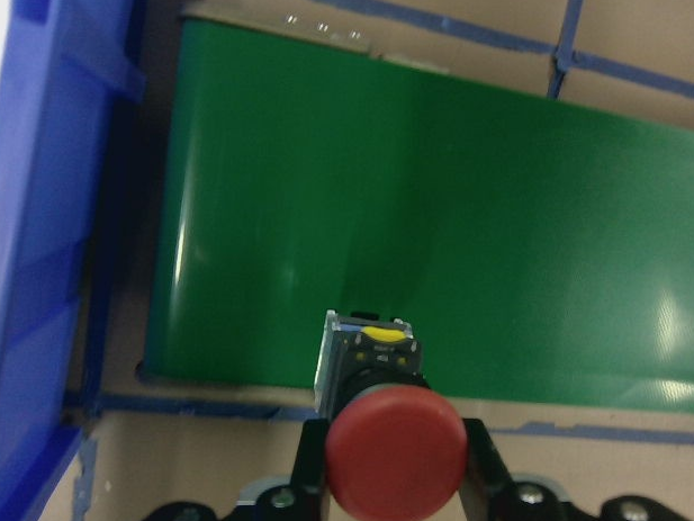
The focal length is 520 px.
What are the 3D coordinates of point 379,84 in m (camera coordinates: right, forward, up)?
(0.014, 0.232, 0.078)

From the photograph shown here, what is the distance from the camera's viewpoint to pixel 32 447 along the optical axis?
0.782 feet

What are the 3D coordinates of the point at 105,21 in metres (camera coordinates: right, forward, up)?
(-0.101, 0.219, 0.100)

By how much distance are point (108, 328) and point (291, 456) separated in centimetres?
13.4

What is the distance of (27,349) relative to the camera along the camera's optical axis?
0.208 metres

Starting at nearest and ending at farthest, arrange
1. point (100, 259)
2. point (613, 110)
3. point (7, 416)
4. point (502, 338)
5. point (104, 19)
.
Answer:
point (7, 416)
point (104, 19)
point (502, 338)
point (100, 259)
point (613, 110)

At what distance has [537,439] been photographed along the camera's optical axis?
1.178 feet

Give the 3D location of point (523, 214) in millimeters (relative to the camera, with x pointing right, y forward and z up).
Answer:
(87, 257, 23)

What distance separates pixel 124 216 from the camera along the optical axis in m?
0.284

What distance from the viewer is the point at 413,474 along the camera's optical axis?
0.131 meters

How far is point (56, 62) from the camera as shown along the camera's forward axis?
0.485 ft

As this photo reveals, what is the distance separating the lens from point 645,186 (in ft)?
0.883

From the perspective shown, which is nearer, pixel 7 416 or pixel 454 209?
pixel 7 416

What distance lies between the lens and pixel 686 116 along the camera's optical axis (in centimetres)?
34.6

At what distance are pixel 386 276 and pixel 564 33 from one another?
0.661 feet

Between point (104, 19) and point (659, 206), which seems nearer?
point (104, 19)

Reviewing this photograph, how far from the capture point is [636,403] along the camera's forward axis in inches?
11.16

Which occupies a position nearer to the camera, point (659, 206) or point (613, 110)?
point (659, 206)

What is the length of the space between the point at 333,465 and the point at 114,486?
232 mm

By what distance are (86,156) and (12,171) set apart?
94mm

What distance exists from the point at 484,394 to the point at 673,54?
258 millimetres

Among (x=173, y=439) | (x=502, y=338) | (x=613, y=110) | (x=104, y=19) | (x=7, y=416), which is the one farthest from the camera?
(x=613, y=110)

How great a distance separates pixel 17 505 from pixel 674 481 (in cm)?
42.7
